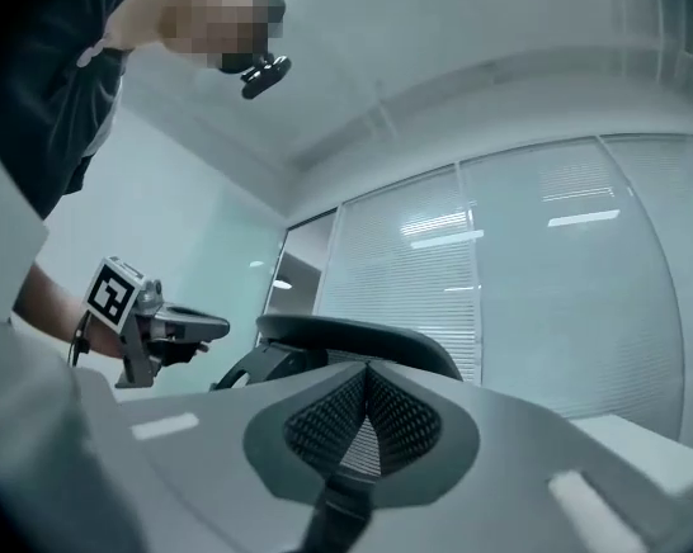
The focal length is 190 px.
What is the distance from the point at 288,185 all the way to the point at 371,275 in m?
2.059

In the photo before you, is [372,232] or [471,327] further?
[372,232]

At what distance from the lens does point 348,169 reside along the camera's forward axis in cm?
192.2

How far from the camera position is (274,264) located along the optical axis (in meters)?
2.168

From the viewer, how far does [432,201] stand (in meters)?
1.147

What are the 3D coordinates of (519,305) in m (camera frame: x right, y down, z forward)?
(0.759, 0.132, 0.648)

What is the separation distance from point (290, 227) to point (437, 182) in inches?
69.29

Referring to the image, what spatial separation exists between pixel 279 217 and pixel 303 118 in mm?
1211

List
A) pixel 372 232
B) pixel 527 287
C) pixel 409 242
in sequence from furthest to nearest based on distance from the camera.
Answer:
pixel 372 232
pixel 409 242
pixel 527 287

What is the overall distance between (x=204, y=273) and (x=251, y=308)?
582 mm

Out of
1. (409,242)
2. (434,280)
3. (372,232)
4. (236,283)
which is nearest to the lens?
(434,280)

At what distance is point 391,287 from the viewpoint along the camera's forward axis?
1.136m

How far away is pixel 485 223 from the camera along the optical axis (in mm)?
862

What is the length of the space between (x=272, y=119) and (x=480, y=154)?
2.253m

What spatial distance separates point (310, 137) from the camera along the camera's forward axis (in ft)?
6.678

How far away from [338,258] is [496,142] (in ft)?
4.842

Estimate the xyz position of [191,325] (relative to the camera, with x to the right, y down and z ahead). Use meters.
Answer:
(-0.190, 0.059, 0.199)

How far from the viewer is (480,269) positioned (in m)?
0.818

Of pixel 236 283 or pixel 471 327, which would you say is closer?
pixel 471 327

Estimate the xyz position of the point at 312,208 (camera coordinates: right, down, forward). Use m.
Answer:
(-0.382, -0.753, 2.065)

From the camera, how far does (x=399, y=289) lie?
3.592 feet

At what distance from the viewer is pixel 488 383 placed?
63.4 centimetres

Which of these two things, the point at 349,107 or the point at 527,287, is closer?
the point at 527,287
